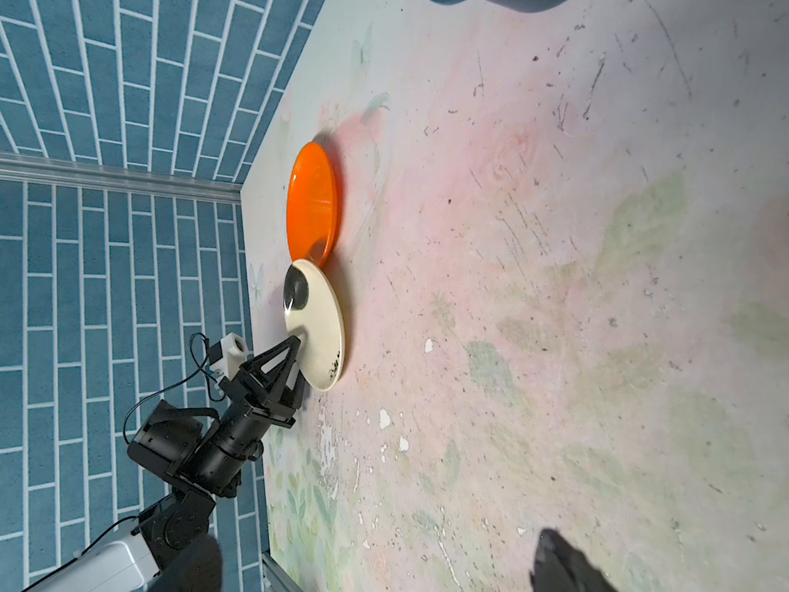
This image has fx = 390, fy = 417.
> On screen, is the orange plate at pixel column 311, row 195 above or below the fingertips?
above
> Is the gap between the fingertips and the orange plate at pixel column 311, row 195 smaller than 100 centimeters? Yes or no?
yes
